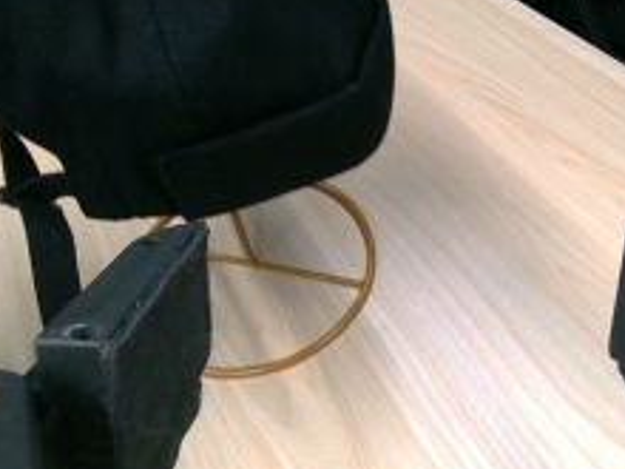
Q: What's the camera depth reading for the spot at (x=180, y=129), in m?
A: The spot at (x=180, y=129) has a depth from the camera of 0.205 metres.
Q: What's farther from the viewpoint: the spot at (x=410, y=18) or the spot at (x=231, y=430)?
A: Between the spot at (x=231, y=430) and the spot at (x=410, y=18), the one that lies farther from the camera is the spot at (x=410, y=18).
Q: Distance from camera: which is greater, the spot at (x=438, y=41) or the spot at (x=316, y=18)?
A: Of the pair the spot at (x=438, y=41) and the spot at (x=316, y=18), the one farther out is the spot at (x=438, y=41).
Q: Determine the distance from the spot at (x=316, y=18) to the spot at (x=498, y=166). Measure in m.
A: The direct distance between the spot at (x=316, y=18) and the spot at (x=498, y=166) works out to 0.247 metres.
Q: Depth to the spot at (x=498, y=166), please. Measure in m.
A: From the viewpoint of this photo, the spot at (x=498, y=166) is 0.420 metres away.
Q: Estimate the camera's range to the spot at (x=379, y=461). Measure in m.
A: The spot at (x=379, y=461) sits 0.306 metres from the camera.
